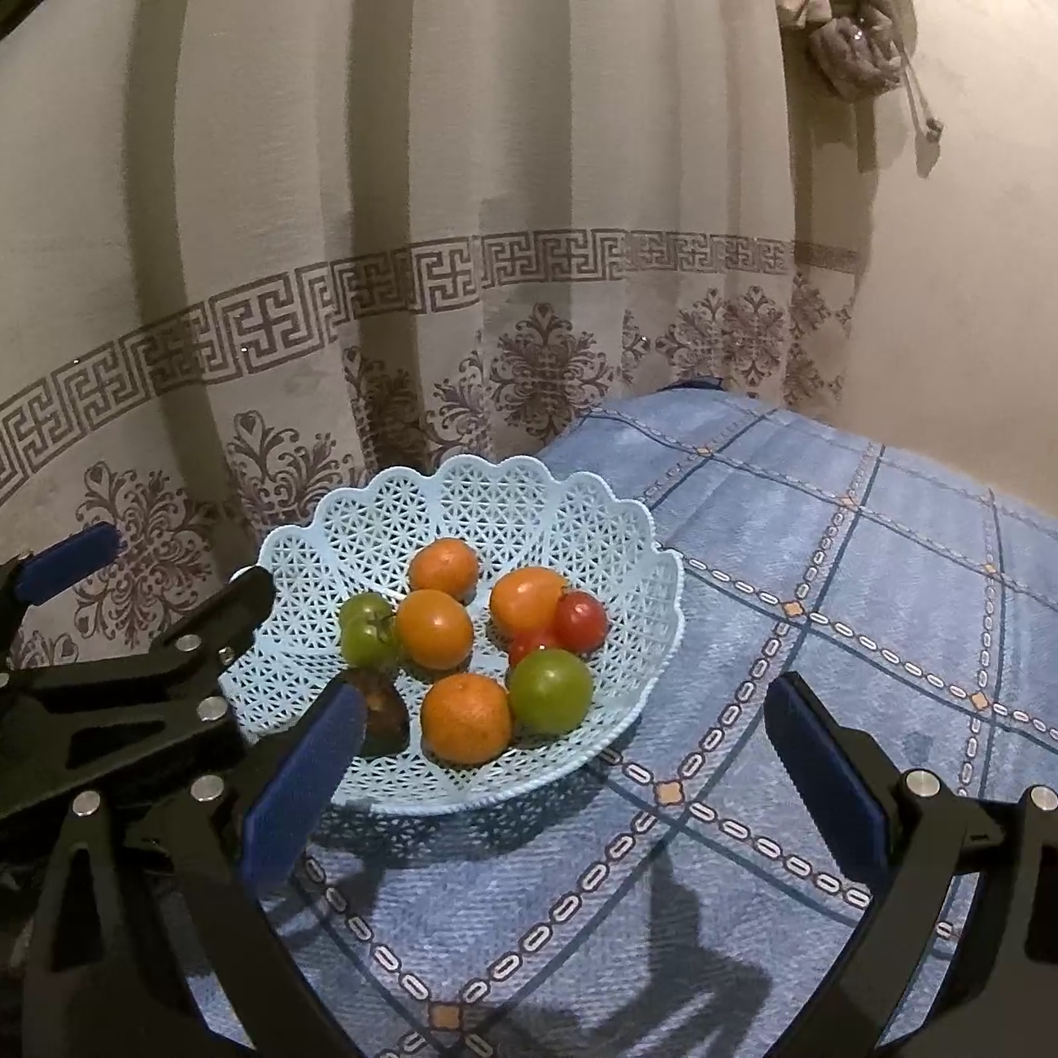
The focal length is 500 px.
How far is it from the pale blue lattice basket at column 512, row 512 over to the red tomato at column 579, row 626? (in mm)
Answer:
Approx. 101 mm
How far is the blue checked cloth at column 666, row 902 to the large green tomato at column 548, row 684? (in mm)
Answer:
Approx. 97 mm
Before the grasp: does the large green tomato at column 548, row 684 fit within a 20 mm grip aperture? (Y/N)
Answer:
N
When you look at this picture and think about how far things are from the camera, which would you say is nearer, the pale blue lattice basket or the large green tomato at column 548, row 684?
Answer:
The large green tomato
